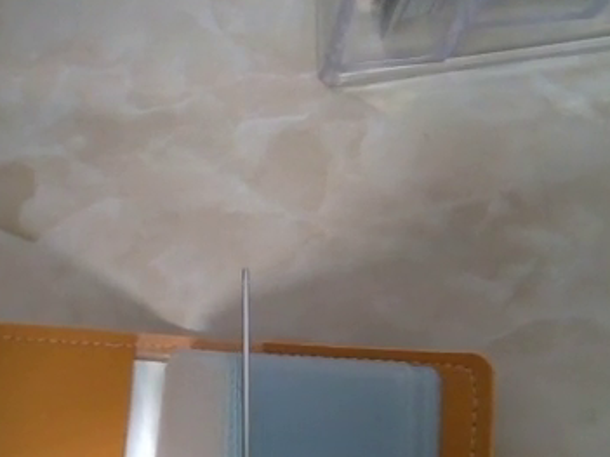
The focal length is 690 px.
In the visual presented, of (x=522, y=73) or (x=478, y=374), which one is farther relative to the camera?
(x=522, y=73)

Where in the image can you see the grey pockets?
(332,440)

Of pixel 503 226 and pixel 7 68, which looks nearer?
pixel 503 226

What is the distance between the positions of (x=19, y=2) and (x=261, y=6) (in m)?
0.09

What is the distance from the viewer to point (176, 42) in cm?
21.6

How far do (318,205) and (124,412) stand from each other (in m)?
0.08

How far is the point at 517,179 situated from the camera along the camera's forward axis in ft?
0.59

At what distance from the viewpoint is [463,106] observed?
0.618ft

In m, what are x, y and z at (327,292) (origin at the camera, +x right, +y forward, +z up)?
(0.006, 0.187, -0.018)

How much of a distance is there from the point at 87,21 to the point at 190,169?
0.07 m

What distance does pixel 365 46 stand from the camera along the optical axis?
0.20m

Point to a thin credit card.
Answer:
(245, 388)

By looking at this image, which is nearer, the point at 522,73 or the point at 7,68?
the point at 522,73

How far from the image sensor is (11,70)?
0.23m

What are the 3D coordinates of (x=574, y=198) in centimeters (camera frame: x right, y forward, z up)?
(6.6, 17.6, 0.7)

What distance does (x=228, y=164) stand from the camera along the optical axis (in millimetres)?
203

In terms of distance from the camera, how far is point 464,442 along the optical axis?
0.16 m

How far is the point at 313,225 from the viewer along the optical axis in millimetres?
192

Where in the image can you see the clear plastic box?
[523,6]

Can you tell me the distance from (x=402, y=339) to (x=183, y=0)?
0.412 ft
